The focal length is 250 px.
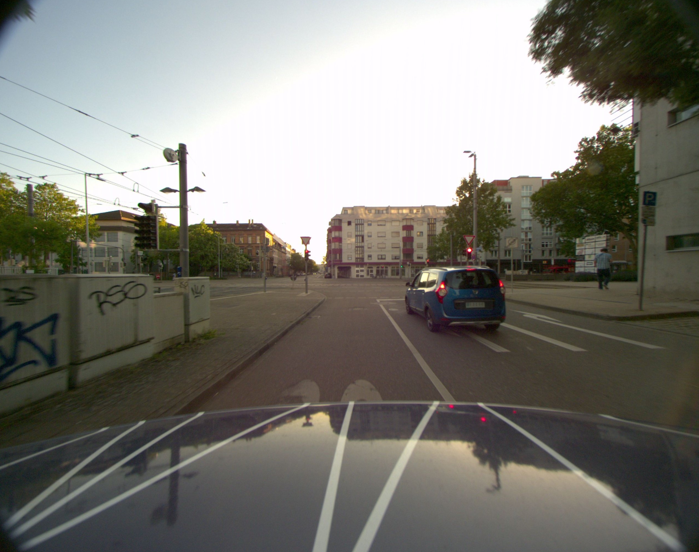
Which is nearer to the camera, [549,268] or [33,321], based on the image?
[33,321]

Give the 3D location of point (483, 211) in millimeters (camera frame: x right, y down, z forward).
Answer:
(19984, -9482, 36926)

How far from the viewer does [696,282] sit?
7.84 metres

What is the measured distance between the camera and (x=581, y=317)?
7771 millimetres

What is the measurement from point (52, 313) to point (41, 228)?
20908 mm

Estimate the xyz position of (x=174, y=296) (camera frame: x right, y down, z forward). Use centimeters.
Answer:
(-356, 41, 515)

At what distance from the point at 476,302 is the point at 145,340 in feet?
20.7

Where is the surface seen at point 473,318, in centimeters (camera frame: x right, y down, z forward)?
(276, 94, 553)

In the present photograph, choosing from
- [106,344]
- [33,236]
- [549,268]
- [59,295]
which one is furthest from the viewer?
[549,268]

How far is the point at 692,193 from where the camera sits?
313 inches

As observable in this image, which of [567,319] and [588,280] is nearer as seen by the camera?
[567,319]

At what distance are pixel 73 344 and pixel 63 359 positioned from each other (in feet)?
0.60

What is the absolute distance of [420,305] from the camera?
705cm

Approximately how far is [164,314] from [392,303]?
34.1ft

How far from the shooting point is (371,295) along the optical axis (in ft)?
58.7

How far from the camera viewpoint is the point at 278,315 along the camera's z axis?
31.2ft

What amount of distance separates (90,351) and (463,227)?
1456 inches

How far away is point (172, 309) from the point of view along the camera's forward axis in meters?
4.90

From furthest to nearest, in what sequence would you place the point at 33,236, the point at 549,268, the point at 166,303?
the point at 549,268
the point at 33,236
the point at 166,303

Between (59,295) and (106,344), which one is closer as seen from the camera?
(59,295)

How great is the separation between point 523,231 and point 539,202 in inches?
873

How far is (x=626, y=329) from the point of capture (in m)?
6.45

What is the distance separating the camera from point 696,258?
7.87 m
